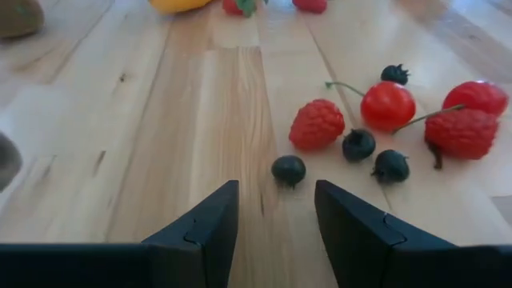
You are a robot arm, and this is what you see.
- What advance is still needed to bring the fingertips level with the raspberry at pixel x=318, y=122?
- 0.8 in
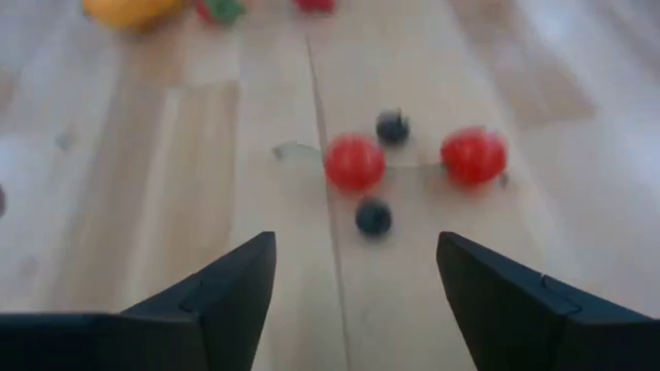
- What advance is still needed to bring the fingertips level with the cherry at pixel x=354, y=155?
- 1.6 in
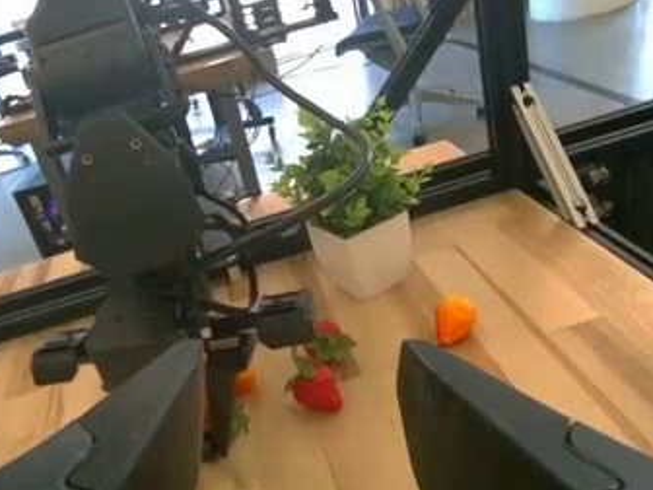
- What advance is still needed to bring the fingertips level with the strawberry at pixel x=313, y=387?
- 11.0 in
